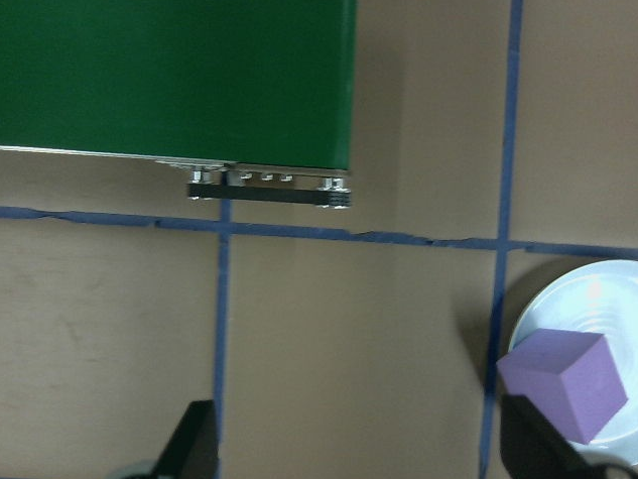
Not the pixel distance, the real one: how far is the point at (297, 72) from the purple block at pixel (566, 381) (cm)? Answer in a sentence.
Answer:
It's about 29.4 cm.
how about the point at (401, 169), is it farther than 20 cm from the camera
Answer:
yes
Depth estimate for the purple block at pixel (566, 381), please. Report lengths in cm. Tell me briefly.
Answer:
34.0 cm from the camera.
Distance of the point at (529, 80) from the lens (cm)? Tell me briefly.
Answer:
Roughly 39.6 cm.
The point at (297, 72) — depth (cm)? Answer in a sentence.
Answer:
That's 31.8 cm.
Depth to the point at (601, 14), please. Report lengths in cm. Tell me briefly.
Answer:
Approximately 39.3 cm.
